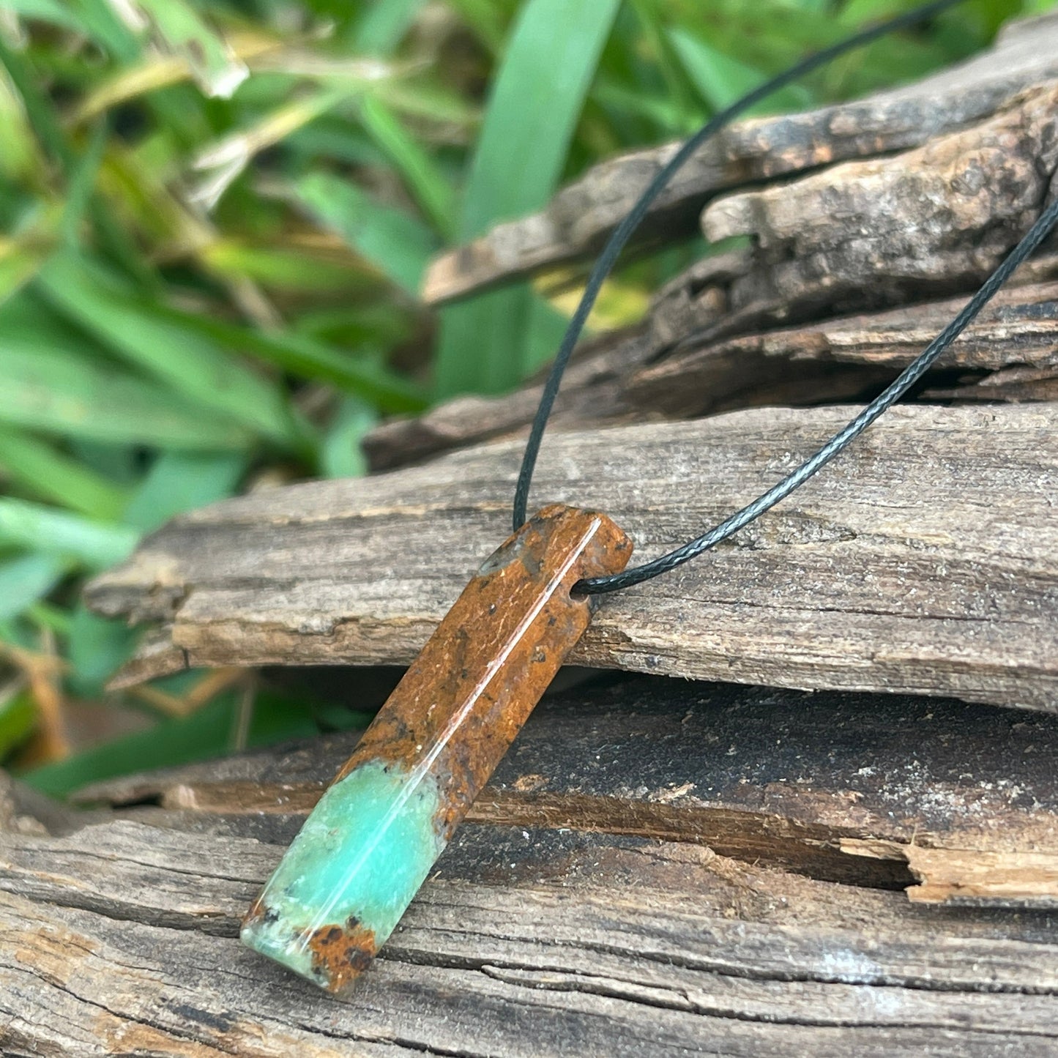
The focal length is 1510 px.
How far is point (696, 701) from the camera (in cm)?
12.4
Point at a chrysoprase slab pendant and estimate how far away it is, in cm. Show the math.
Location: (432, 750)
Edges: (288, 966), (592, 513)
Apparent size = sqrt((592 - 288)^2 + (966 - 513)^2) = 546 px
Physical size ≈ 4.2 cm
Depth = focal length * physical size / apparent size = 1510 * 4.2 / 546 = 11.6 cm
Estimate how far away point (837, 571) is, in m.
0.115
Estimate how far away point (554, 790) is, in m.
0.121
